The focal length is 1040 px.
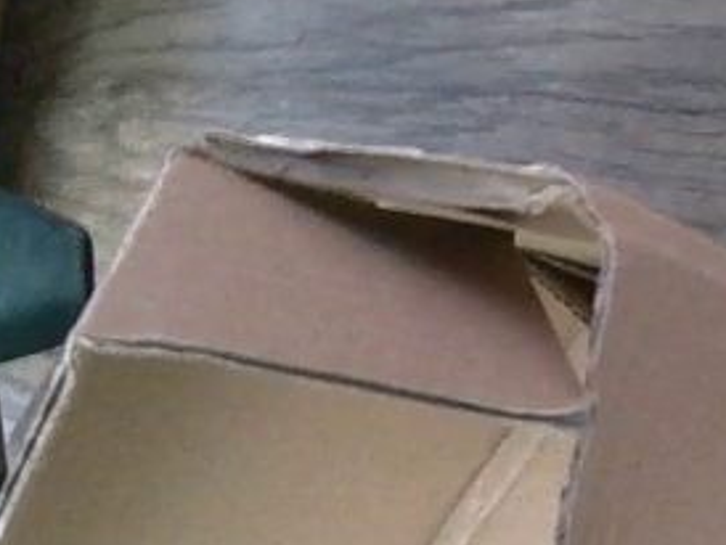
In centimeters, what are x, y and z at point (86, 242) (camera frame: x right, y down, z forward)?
(-3.6, -0.4, 14.2)

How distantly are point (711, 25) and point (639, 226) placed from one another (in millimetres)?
102

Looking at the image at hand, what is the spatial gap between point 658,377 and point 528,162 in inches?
4.32

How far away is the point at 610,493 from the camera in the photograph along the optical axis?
0.093 metres

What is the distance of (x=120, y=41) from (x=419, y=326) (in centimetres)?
22.7

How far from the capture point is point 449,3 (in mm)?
221

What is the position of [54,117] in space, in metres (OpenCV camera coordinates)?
(-0.088, -0.045, 0.317)

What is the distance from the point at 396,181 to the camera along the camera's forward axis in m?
0.104

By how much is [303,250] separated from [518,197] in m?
0.023

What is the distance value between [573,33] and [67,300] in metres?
0.109

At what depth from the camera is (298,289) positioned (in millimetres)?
97

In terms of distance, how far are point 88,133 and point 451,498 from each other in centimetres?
16.9

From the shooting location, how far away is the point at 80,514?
0.114 metres

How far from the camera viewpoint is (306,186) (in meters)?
0.113

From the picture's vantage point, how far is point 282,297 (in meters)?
0.095

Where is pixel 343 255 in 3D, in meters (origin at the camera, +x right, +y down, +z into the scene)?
(-0.002, -0.002, 0.105)

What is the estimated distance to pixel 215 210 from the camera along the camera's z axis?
106mm

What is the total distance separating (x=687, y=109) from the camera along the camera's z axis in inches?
7.04
